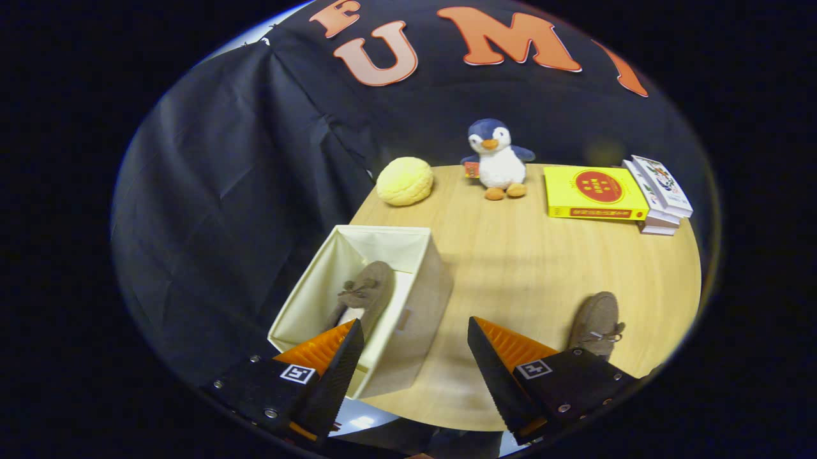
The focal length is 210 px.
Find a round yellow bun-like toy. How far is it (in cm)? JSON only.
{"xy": [404, 181], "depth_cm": 51.7}
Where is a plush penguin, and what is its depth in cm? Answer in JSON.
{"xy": [498, 159], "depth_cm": 43.2}
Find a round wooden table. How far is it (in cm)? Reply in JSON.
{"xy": [510, 268], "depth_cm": 36.9}
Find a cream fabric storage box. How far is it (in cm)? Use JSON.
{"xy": [418, 299], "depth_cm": 24.5}
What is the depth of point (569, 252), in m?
0.337
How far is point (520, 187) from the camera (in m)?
0.448
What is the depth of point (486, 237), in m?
0.434
